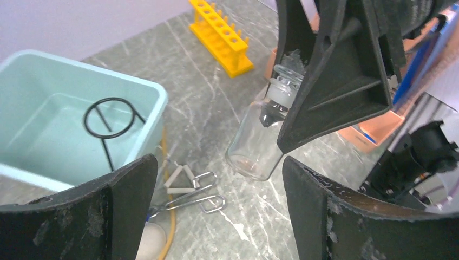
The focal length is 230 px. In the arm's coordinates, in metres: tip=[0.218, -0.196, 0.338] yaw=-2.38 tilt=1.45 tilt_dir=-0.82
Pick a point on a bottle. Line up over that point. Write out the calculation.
Bottle: pixel (254, 146)
Going straight down, the gripper lands at: (206, 236)
Error right in the picture ≈ 0.028 m
Error up in the picture ≈ 0.023 m
Picture right, in the arm's axes = (cos(yaw), sin(yaw)) = (cos(-2.38), sin(-2.38)) = (-0.724, -0.690)
Picture up, in the arm's axes = (-sin(yaw), cos(yaw)) = (0.690, -0.724)
Move = error right × picture right + error up × picture up = 0.028 × (-0.724, -0.690) + 0.023 × (0.690, -0.724) = (-0.004, -0.036) m
New position = tip + move = (0.218, -0.196) + (-0.004, -0.036) = (0.214, -0.232) m
Distance to move = √((-0.004)² + (-0.036)²) = 0.036 m
Already lined up (within 0.02 m)? 0.036 ≥ 0.02, so no
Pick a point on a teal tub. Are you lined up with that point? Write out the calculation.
Teal tub: pixel (157, 97)
Going straight down, the gripper lands at: (206, 236)
Error right in the picture ≈ -0.105 m
Error up in the picture ≈ 0.210 m
Picture right, in the arm's axes = (cos(yaw), sin(yaw)) = (cos(-2.38), sin(-2.38)) = (-0.724, -0.690)
Picture up, in the arm's axes = (-sin(yaw), cos(yaw)) = (0.690, -0.724)
Move = error right × picture right + error up × picture up = -0.105 × (-0.724, -0.690) + 0.210 × (0.690, -0.724) = (0.221, -0.080) m
New position = tip + move = (0.218, -0.196) + (0.221, -0.080) = (0.439, -0.276) m
Distance to move = √(0.221² + (-0.080)²) = 0.235 m
Lined up (within 0.02 m)? 0.235 ≥ 0.02, so no
